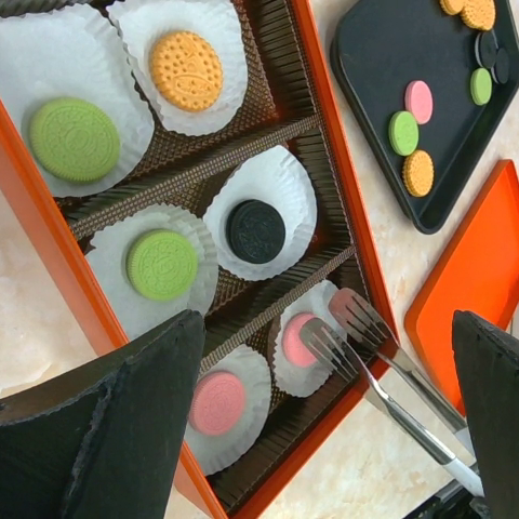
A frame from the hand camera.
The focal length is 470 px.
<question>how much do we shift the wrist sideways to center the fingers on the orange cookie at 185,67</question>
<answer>Left 8.8 centimetres.</answer>
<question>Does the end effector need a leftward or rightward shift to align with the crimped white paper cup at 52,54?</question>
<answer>Left.</answer>
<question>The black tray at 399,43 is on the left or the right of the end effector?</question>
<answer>Right.</answer>
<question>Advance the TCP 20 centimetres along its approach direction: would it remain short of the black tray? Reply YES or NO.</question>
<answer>YES.</answer>
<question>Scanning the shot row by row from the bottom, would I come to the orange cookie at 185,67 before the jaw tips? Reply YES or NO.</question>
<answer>NO.</answer>
